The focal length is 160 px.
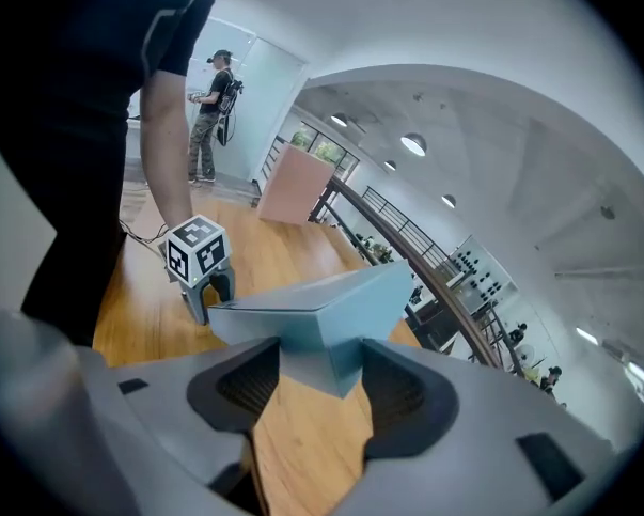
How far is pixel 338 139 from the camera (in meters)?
5.40

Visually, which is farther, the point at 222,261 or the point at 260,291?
the point at 260,291

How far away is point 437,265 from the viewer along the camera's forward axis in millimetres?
5653

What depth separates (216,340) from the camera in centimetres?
27.5

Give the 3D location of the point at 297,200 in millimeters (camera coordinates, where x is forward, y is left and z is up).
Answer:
(682, 108, 253)

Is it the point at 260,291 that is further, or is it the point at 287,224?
the point at 287,224

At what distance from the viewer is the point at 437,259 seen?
569.2cm

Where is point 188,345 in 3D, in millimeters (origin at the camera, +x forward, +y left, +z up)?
(236, 258, -169)

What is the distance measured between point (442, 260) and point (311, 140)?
7.05 metres

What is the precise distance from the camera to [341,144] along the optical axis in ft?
19.19

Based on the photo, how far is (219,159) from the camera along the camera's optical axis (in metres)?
2.27

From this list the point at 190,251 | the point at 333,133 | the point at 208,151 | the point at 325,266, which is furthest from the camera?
the point at 333,133

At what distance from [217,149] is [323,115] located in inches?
158.04

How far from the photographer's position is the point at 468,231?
4.63 m

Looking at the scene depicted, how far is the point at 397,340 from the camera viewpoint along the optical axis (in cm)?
56.9

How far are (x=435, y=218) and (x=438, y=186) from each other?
129.0cm

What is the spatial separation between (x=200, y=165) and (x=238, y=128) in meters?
0.89

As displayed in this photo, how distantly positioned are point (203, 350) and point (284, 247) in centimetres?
43.6

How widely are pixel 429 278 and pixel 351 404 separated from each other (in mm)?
660

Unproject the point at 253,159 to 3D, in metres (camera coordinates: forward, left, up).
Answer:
(2.542, 1.239, 1.782)

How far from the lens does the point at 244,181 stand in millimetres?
2664

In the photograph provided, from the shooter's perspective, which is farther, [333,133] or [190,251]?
[333,133]

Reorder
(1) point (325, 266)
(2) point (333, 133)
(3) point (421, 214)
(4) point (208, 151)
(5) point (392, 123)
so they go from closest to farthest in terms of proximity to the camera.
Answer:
(1) point (325, 266) → (4) point (208, 151) → (5) point (392, 123) → (2) point (333, 133) → (3) point (421, 214)
